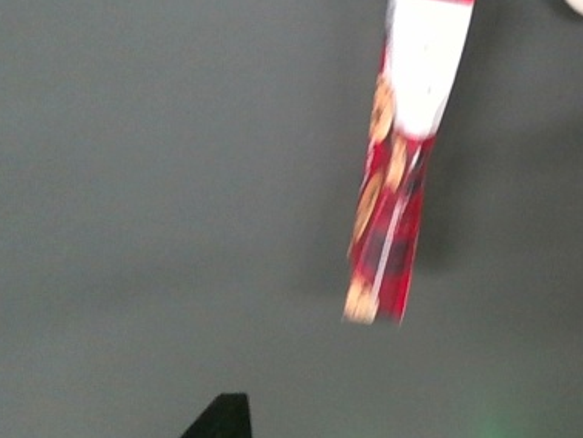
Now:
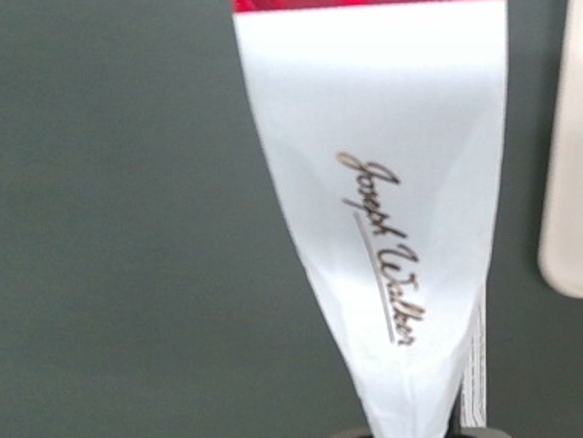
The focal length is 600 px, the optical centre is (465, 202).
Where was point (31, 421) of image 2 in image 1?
[156, 334]
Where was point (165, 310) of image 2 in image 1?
[217, 191]
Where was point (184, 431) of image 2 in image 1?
[287, 298]
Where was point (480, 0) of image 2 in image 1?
moved
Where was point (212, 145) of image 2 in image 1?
[179, 2]
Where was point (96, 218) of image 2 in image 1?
[112, 123]
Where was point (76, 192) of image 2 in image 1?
[81, 104]
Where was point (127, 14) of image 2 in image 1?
out of view
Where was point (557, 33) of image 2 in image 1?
out of view
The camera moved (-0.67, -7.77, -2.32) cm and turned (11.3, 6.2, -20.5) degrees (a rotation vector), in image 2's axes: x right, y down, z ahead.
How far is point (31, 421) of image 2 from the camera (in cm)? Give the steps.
Same point in image 1: (156, 334)
Lens distortion: small
With the camera's turn undone = (156, 334) rotated by (-11.3, -6.2, 20.5) degrees = (-1, 330)
Disparity in y = 330 - 421 = -91 px
Pixels from centre = 330 - 202 = 128 px
Depth = (focal length * move down - pixels from centre * move ahead) / disparity = (600 * (-7.77) - 128 * (-2.32)) / (-91) = (-4662 - (-296.96)) / (-91) = -4365.04 / (-91) = 48.0 cm
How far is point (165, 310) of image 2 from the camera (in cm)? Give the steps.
Same point in image 1: (217, 191)
Lens distortion: small
With the camera's turn undone = (217, 191) rotated by (-11.3, -6.2, 20.5) degrees = (137, 207)
Disparity in y = 207 - 310 = -103 px
Pixels from centre = 207 - 202 = 5 px
Depth = (focal length * move down - pixels from centre * move ahead) / disparity = (600 * (-7.77) - 5 * (-2.32)) / (-103) = (-4662 - (-11.6)) / (-103) = -4650.4 / (-103) = 45.1 cm
